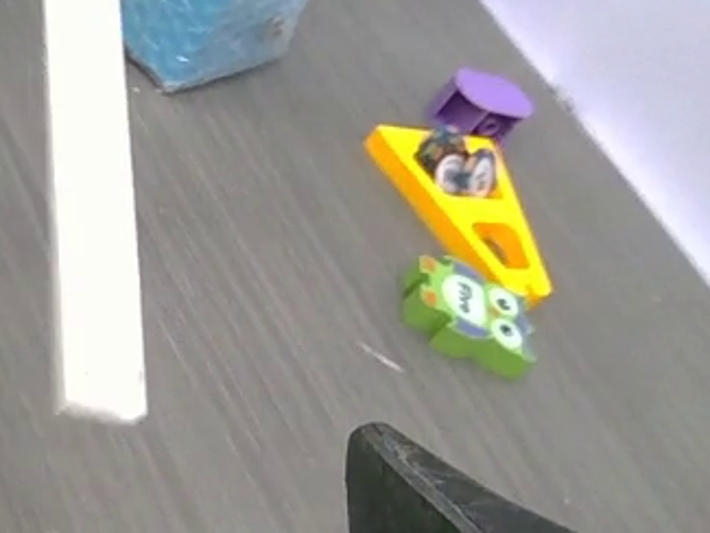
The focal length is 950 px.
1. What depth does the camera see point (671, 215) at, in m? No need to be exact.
about 0.76 meters
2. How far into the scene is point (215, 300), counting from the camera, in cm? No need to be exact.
about 44 centimeters
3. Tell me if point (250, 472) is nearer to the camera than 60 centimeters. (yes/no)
yes
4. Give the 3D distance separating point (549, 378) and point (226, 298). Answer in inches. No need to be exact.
about 8 inches
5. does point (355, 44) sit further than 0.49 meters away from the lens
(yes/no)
yes
